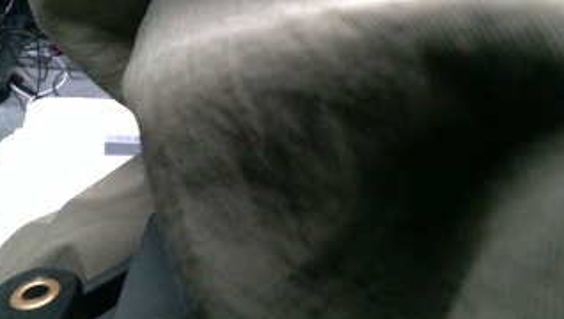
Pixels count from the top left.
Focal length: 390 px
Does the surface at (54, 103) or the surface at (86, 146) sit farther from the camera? surface at (54, 103)
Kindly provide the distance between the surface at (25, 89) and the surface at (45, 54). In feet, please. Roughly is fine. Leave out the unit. 1
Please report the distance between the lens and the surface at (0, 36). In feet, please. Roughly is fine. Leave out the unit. 5
